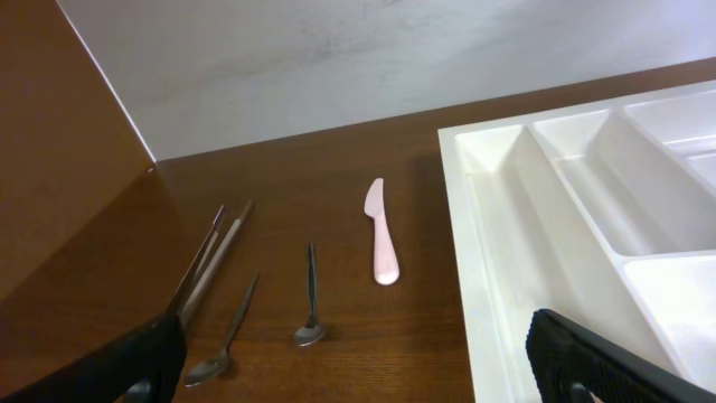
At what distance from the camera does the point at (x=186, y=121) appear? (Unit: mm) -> Looks like 641 millimeters.
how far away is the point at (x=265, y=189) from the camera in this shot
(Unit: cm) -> Depth: 50.1 centimeters.
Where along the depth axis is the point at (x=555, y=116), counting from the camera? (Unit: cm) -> The point at (x=555, y=116) sits about 37.4 centimeters away.
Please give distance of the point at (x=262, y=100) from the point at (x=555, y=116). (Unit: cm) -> It comes to 43.4 centimeters.
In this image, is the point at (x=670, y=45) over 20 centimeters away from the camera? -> yes
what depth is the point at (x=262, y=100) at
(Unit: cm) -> Maybe 59.8 centimeters.
